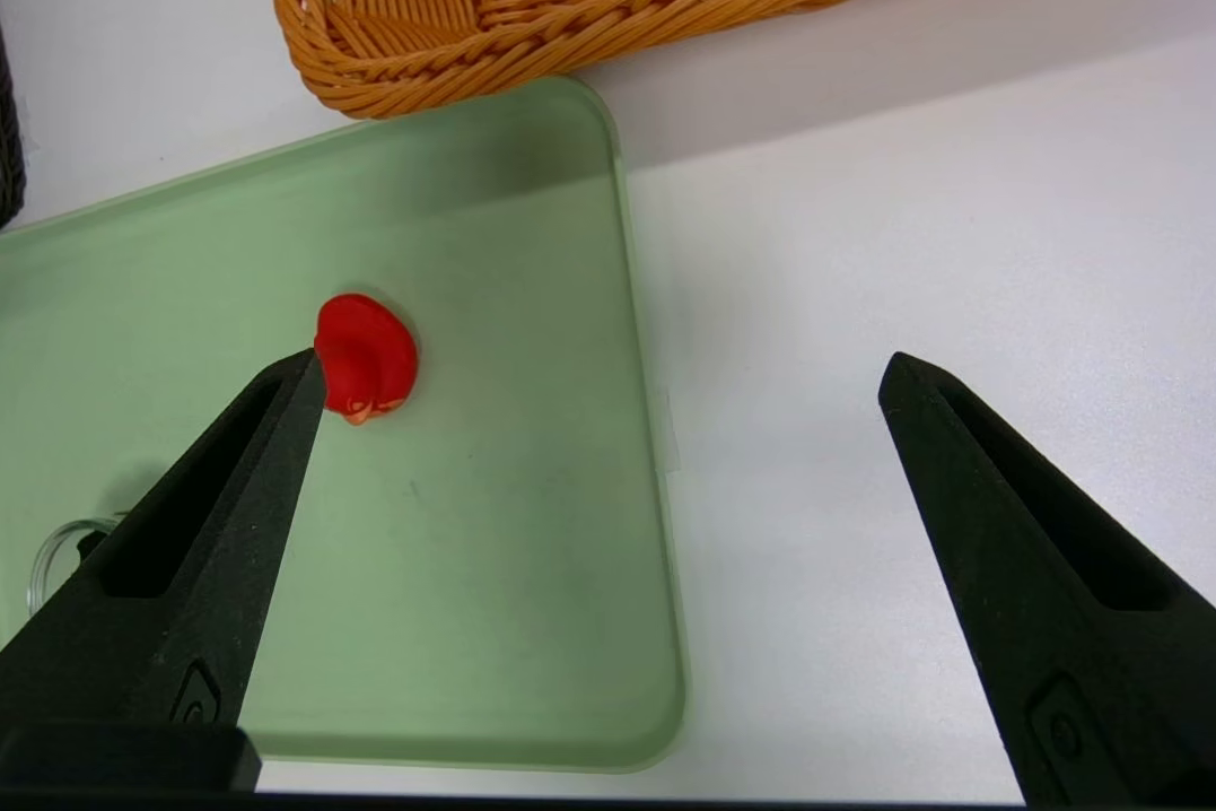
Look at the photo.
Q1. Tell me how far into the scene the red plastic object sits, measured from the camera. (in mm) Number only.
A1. 290

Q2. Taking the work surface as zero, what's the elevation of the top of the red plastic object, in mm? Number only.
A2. 40

